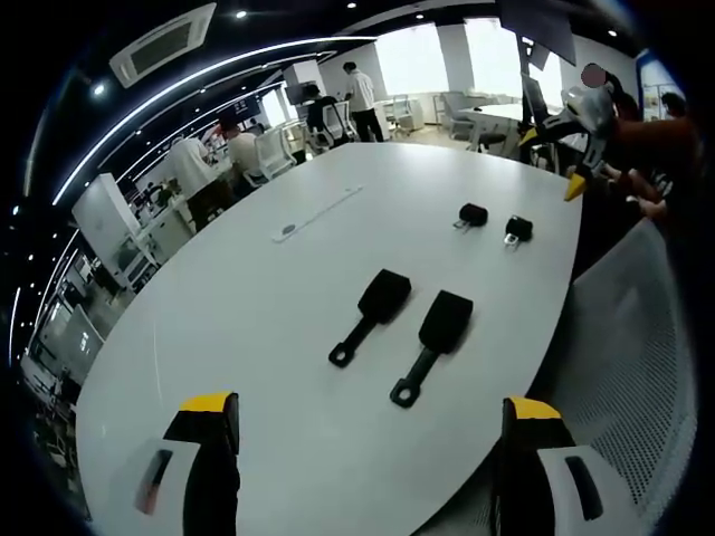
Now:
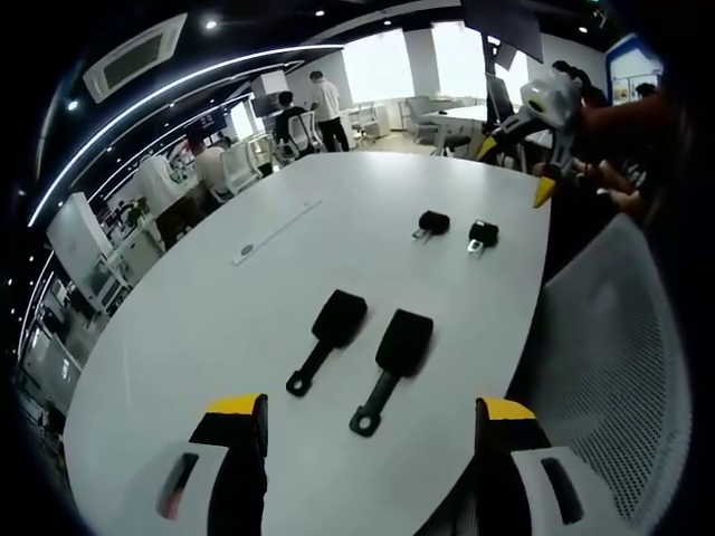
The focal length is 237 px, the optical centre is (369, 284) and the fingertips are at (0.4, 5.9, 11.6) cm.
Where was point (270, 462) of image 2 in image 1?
[305, 432]
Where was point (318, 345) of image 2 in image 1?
[363, 320]
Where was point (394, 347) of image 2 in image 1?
[436, 326]
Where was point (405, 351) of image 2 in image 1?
[445, 329]
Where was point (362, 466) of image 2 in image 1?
[397, 438]
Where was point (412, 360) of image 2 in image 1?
[452, 338]
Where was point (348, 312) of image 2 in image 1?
[392, 290]
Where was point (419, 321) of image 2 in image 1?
[460, 302]
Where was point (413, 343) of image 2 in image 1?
[454, 322]
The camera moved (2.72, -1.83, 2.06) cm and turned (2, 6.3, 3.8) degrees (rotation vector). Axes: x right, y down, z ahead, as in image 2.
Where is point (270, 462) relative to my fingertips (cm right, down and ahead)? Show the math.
In image 1: (305, 432)
Lens distortion: too large to triangulate
Depth ~ 21.1 cm
Right of the camera ~ -12.1 cm
Down from the camera ~ 21.9 cm
From the fingertips = (right, down, depth) - fingertips = (-12.1, 21.9, 21.1) - (0.4, 5.9, 11.6) = (-12.5, 16.0, 9.5) cm
Between the fingers? no
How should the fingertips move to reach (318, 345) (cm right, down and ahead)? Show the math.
In image 1: (363, 320)
Lens distortion: too large to triangulate
Depth ~ 30.5 cm
Right of the camera ~ -6.7 cm
Down from the camera ~ 8.2 cm
From the fingertips = (right, down, depth) - fingertips = (-6.7, 8.2, 30.5) - (0.4, 5.9, 11.6) = (-7.1, 2.3, 18.9) cm
Between the fingers? no
